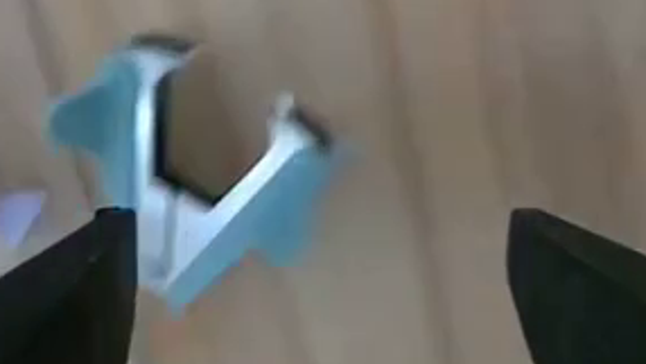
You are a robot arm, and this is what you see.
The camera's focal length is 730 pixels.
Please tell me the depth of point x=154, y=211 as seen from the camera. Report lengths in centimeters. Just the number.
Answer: 13.9
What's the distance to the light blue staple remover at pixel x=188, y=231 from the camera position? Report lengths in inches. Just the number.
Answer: 5.5
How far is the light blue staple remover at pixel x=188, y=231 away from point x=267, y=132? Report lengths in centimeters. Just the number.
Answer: 2.6
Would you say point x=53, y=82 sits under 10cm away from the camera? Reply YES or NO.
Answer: NO.
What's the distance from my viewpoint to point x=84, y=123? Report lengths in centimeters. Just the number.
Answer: 12.8
